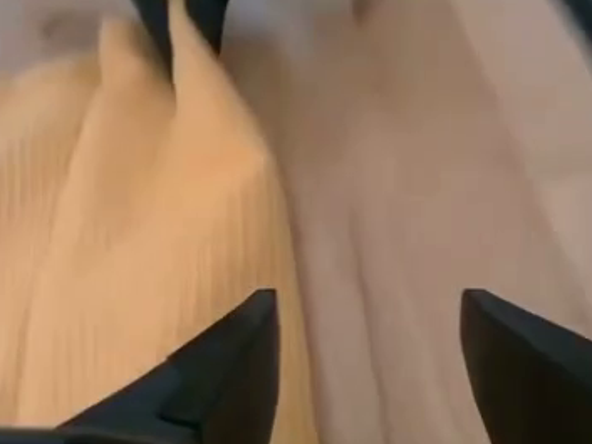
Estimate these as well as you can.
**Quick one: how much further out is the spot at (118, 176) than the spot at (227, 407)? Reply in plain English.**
Around 0.155 meters deeper.

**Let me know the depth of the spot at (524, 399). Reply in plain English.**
Roughly 0.079 meters from the viewpoint.

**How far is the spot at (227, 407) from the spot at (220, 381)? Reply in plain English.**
approx 0.003 meters

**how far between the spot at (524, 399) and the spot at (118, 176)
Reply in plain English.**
Close to 0.184 meters.

